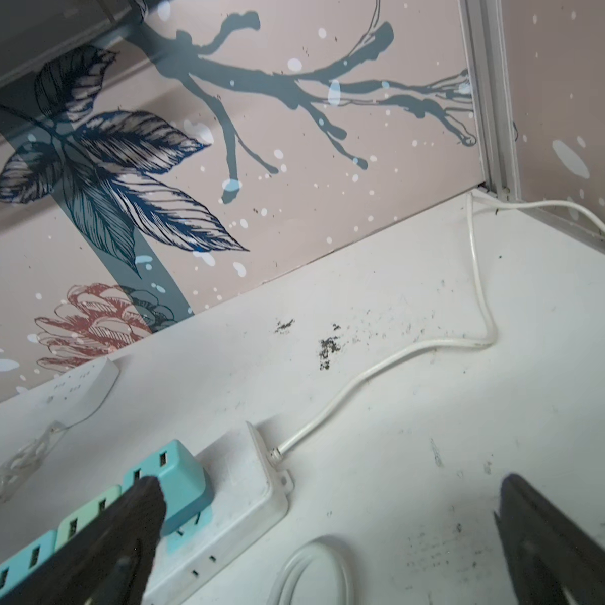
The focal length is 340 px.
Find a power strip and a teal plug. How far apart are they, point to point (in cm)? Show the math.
Power strip: at (249, 505), depth ≈ 23.0 cm
Teal plug: at (172, 465), depth ≈ 22.1 cm
Offset in the image plane ≈ 5.7 cm
Depth offset = 23.0 − 22.1 = 0.9 cm
Distance = √(offset in the image plane² + depth offset²) = √(5.7² + 0.9²) = 5.8 cm
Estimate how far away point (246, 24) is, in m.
0.449
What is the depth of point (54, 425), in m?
0.441
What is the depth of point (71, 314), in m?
0.599
